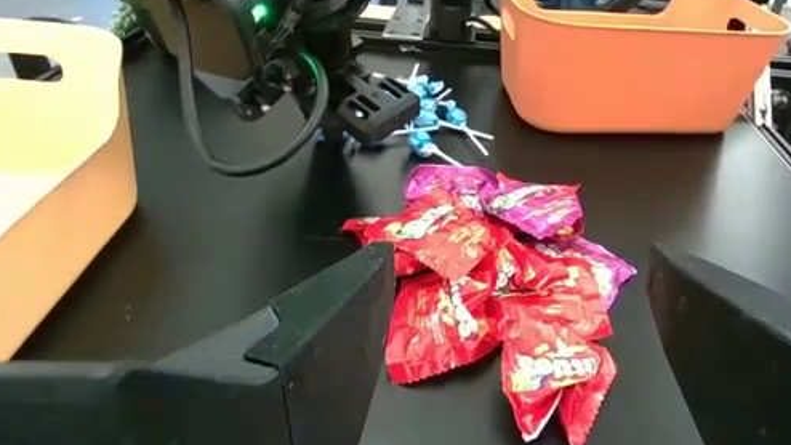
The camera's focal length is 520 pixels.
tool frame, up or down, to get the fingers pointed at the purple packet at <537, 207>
down
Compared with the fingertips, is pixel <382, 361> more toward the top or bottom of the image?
bottom
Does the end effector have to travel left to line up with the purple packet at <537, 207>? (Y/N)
N
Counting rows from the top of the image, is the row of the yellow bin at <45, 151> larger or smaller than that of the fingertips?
smaller
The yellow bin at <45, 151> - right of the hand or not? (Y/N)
N
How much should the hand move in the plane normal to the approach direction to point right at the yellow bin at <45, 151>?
325 mm to the left, 53 mm down
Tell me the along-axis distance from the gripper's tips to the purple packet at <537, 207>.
244 mm
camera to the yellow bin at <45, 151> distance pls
374 mm
